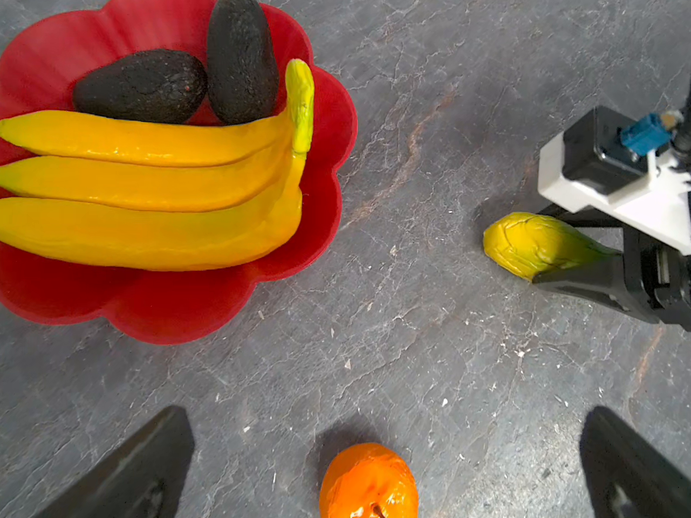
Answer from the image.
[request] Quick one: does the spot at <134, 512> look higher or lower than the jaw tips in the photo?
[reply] Lower
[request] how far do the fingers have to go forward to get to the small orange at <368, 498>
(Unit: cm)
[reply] 7.2
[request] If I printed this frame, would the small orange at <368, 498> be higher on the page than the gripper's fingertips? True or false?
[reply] False
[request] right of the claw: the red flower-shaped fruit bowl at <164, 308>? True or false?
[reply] False
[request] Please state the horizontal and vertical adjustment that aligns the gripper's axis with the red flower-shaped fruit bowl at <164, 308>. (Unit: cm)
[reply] left: 13.4, down: 7.5
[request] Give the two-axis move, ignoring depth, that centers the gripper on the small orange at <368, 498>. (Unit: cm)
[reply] left: 0.7, down: 15.6
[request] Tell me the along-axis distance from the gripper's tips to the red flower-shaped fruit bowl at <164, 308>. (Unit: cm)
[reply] 13.3
